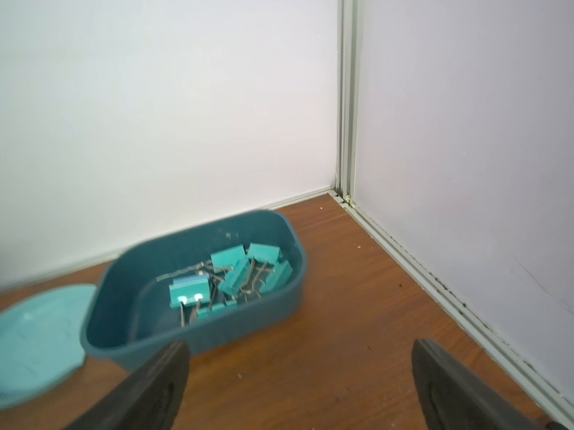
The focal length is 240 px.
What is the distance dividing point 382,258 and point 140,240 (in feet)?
1.448

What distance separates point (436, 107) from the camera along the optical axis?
313 millimetres

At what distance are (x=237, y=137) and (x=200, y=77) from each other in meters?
0.107

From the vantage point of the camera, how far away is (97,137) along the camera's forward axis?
14.69 inches

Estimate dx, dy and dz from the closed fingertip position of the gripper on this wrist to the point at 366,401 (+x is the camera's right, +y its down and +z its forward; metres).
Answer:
(0.076, 0.117, 0.137)

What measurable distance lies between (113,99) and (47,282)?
314mm

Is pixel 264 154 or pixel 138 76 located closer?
pixel 138 76

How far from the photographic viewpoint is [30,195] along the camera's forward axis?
375 mm

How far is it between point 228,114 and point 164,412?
1.386 feet

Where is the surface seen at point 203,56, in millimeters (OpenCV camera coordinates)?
(-128, -228, 372)

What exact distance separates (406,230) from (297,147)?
256mm

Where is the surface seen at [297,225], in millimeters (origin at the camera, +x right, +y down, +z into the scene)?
(22, 19, 477)

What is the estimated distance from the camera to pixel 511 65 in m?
0.228

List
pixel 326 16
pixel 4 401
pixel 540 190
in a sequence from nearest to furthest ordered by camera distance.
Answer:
pixel 540 190
pixel 4 401
pixel 326 16

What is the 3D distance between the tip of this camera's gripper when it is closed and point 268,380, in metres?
0.197

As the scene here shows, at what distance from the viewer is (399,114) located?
0.375m

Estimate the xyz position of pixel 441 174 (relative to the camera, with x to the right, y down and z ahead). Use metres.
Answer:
(0.210, -0.051, 0.329)

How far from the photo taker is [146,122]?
1.271ft

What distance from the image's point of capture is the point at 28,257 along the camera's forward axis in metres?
0.408

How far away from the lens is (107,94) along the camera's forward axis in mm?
353

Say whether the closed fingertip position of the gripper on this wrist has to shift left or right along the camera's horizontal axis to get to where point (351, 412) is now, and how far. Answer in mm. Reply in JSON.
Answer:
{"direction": "right", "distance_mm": 60}

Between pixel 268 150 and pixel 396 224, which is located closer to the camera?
pixel 396 224

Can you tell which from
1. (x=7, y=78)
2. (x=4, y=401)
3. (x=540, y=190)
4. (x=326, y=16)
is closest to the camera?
(x=540, y=190)

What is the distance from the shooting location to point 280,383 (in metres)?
0.252

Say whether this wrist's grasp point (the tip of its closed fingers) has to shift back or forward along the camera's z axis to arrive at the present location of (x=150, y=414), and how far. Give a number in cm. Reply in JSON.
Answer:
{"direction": "back", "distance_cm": 2.6}

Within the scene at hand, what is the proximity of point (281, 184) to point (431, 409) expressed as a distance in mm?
466
